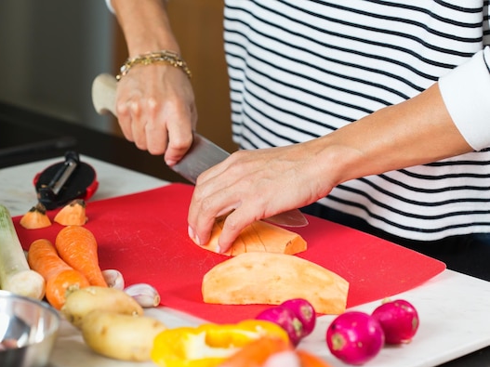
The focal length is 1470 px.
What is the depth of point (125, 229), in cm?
175.2
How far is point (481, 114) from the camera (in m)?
1.58
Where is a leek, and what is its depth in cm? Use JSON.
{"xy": [11, 255], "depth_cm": 155.3}
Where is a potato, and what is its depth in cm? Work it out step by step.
Pixel: (121, 334)
Endpoints: (82, 329), (153, 339)
Span in the image = sqrt((153 - 82)^2 + (339 - 329)^2) = 72 px
True span: about 6.7 cm
Distance from the camera = focal length * true span / span in the image = 1470 * 6.7 / 72 = 136.8 cm
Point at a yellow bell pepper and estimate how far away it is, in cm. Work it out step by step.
Pixel: (206, 344)
Endpoints: (151, 358), (281, 327)
Span in the image = sqrt((281 - 151)^2 + (358 - 327)^2) = 134 px
True span: about 11.8 cm
Distance from the camera = focal length * true span / span in the image = 1470 * 11.8 / 134 = 129.4 cm
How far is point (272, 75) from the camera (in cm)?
192.9
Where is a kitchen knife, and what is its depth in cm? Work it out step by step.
Pixel: (194, 152)
Endpoints: (92, 85), (304, 225)
Span in the image = sqrt((304 - 92)^2 + (225 - 85)^2) = 254 px
True span: about 31.6 cm
Distance from the camera = focal length * true span / span in the image = 1470 * 31.6 / 254 = 182.9 cm
